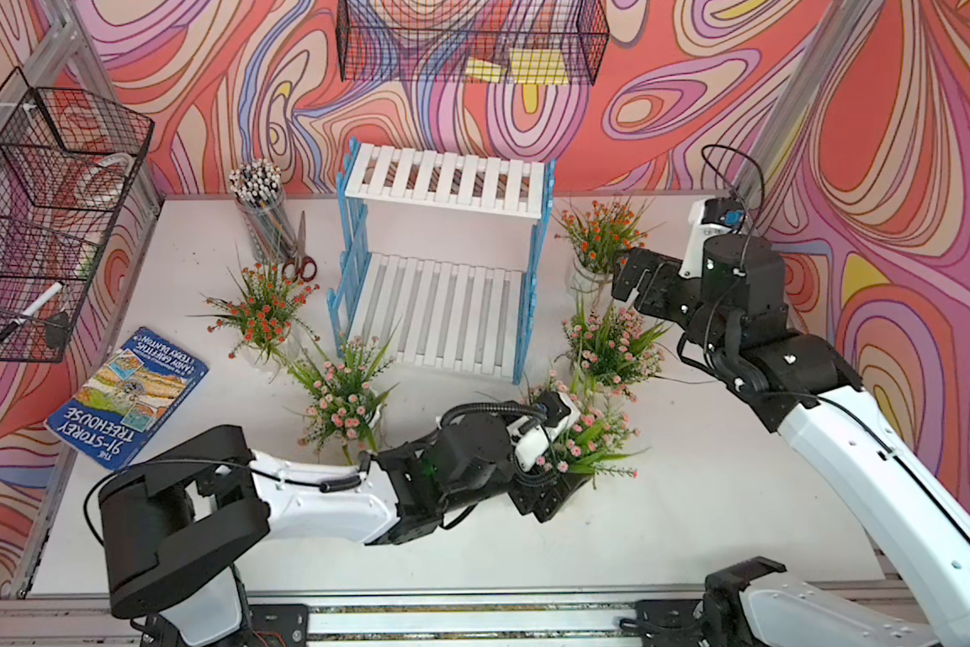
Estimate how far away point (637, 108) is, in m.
1.126
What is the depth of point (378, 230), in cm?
120.4
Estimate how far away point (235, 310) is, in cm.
88.1
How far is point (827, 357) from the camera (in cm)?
52.8
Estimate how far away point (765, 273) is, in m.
0.543
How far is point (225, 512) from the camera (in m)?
0.484
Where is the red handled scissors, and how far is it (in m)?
(303, 267), 1.114 m
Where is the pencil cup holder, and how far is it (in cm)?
(255, 184), 98.6 cm
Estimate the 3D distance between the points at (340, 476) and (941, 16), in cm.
93.3
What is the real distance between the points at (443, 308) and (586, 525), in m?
0.391
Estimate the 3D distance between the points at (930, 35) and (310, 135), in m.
0.950
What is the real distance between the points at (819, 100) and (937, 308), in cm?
41.5
